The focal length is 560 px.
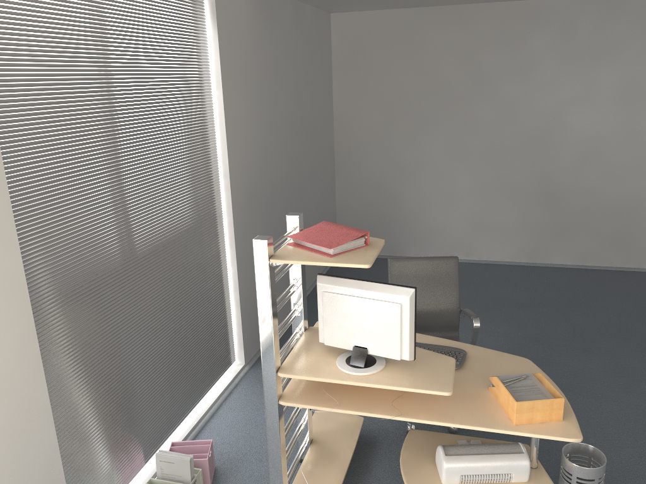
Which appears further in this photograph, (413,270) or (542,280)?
(542,280)

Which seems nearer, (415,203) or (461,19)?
(461,19)

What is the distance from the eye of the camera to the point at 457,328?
3.89 m

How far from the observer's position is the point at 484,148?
21.5ft

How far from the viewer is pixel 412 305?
103 inches

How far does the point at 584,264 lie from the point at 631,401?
9.67 feet

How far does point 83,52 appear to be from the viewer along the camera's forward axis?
2666mm

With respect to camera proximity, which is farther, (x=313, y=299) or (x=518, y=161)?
(x=518, y=161)

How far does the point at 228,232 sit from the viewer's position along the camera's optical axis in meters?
4.25

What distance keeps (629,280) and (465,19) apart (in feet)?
11.2

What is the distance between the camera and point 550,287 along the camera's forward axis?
607 centimetres

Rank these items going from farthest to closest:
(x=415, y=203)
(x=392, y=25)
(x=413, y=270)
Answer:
(x=415, y=203) > (x=392, y=25) > (x=413, y=270)

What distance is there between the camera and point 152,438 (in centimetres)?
339

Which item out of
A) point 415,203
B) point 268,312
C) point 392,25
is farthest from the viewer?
point 415,203

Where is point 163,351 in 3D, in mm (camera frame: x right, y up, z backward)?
(-993, -683, -3473)

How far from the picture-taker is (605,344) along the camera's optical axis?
4770 mm

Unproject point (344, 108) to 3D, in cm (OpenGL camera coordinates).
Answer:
(26, 164, -685)

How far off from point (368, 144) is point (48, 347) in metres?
5.02

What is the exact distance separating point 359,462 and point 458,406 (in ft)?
3.35

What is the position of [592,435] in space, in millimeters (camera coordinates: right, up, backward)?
(1726, -1244, -3589)

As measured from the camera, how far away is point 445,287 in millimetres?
3840

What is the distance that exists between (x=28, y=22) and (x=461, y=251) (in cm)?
558

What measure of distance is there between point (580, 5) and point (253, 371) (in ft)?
16.4
